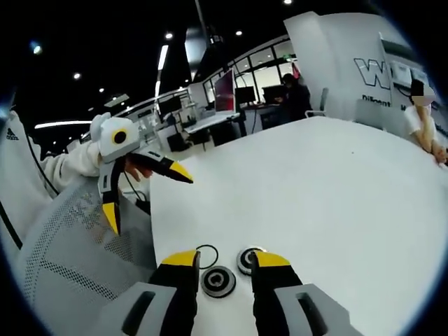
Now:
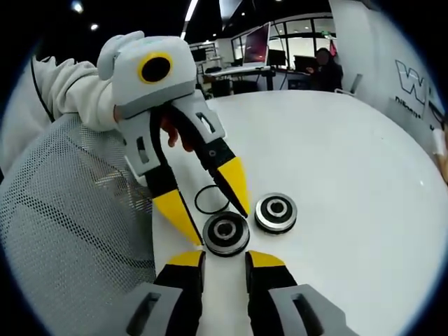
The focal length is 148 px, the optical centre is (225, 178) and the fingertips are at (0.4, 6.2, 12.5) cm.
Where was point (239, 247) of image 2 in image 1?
[228, 290]
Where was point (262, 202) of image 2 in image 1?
[242, 254]
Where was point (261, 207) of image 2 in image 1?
[241, 259]
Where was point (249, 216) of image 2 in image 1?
[234, 265]
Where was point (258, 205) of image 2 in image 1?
[239, 257]
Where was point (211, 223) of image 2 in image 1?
[205, 276]
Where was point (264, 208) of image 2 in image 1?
[243, 259]
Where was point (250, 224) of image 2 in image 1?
[235, 271]
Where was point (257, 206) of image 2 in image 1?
[238, 258]
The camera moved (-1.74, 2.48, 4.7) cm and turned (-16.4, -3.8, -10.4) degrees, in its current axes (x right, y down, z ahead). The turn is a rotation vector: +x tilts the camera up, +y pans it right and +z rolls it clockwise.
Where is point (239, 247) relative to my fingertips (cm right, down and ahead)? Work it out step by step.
Same point in image 1: (228, 290)
Lens distortion: too large to triangulate
Estimated depth ≈ 11.6 cm
Right of the camera ≈ 1.2 cm
Down from the camera ≈ 5.9 cm
From the fingertips = (right, down, depth) − fingertips = (1.2, 5.9, 11.6) − (0.4, 6.2, 12.5) = (0.8, -0.3, -0.9) cm
Would the fingertips close on that exact spot? yes
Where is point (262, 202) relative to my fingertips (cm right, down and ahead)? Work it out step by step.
Same point in image 1: (242, 254)
Lens distortion: too large to triangulate
Estimated depth ≈ 14.2 cm
Right of the camera ≈ 3.7 cm
Down from the camera ≈ 2.4 cm
From the fingertips = (right, down, depth) − fingertips = (3.7, 2.4, 14.2) − (0.4, 6.2, 12.5) = (3.3, -3.8, 1.7) cm
Would the fingertips close on that exact spot? no
